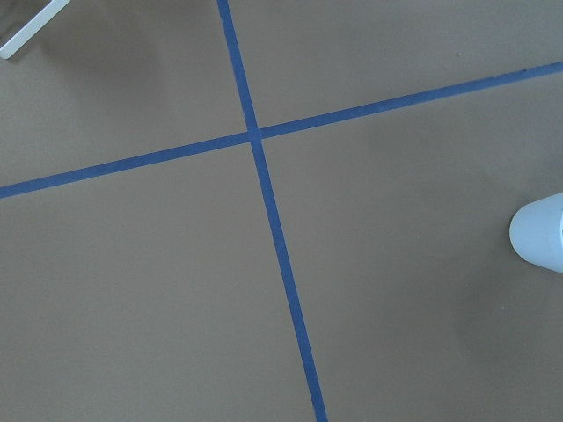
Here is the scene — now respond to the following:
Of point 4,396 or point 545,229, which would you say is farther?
point 4,396

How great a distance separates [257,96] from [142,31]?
120 millimetres

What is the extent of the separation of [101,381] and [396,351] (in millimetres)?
264

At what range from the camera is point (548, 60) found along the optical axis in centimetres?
38.8

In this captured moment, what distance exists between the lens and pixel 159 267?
14.43 inches

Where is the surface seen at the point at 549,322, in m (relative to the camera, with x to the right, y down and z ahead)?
(0.248, 0.101, 0.378)

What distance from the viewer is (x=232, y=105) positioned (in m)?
0.375

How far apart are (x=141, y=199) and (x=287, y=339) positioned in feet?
0.599

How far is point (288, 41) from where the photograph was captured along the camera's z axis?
0.379 meters

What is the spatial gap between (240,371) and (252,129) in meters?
0.218

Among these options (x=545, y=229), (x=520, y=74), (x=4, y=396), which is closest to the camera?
(x=545, y=229)

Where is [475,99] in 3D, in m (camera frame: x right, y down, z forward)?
(0.182, -0.107, 0.384)

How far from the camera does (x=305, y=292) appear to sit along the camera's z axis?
1.216ft

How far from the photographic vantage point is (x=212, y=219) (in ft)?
1.214

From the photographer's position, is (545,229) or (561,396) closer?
(545,229)

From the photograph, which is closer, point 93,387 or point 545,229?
point 545,229

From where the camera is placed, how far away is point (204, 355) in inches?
14.37

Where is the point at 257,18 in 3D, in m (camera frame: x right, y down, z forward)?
(-0.023, -0.180, 0.379)

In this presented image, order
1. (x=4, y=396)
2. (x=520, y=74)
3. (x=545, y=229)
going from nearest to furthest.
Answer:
(x=545, y=229), (x=4, y=396), (x=520, y=74)

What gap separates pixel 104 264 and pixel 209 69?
201mm

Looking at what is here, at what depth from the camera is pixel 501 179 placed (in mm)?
381

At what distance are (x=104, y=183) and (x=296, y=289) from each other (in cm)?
19.7

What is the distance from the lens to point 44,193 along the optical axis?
365 millimetres
